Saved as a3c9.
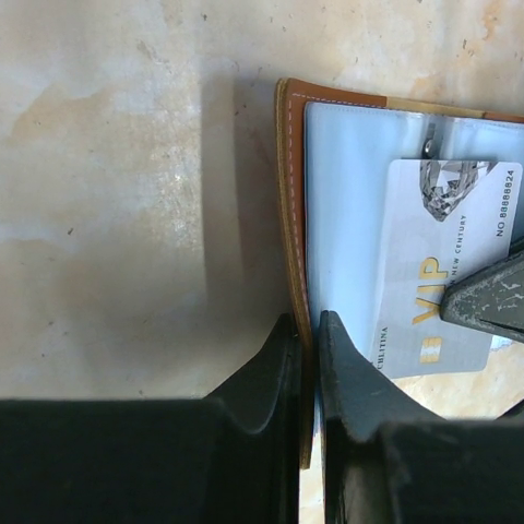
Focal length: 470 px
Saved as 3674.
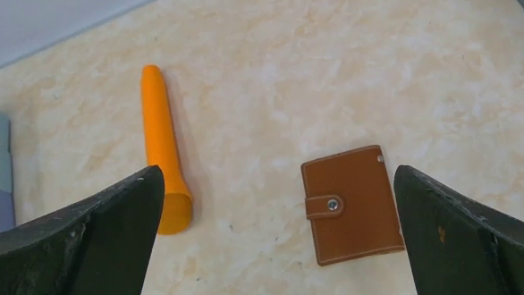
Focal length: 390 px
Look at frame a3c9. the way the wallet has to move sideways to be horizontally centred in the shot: left.
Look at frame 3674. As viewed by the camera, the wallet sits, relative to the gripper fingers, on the right.
